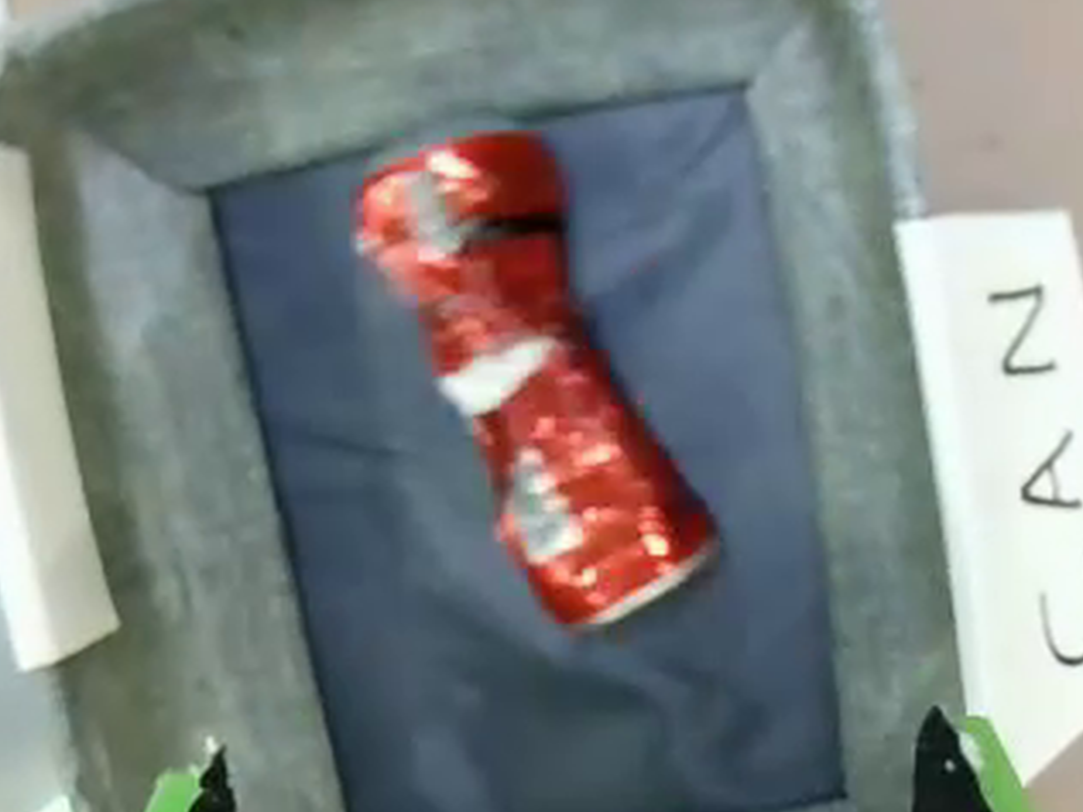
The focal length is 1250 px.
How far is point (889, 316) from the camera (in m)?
0.30
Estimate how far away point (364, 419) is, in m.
0.37
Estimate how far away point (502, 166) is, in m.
0.33
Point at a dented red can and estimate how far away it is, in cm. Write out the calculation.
Location: (532, 423)
Edges: (432, 146), (634, 607)
Size in pixels = √((634 - 432)² + (607 - 146)²) = 503 px
Actual size ≈ 13.7 cm
Distance = focal length × actual size / size in pixels = 1250 × 13.7 / 503 = 34.0 cm
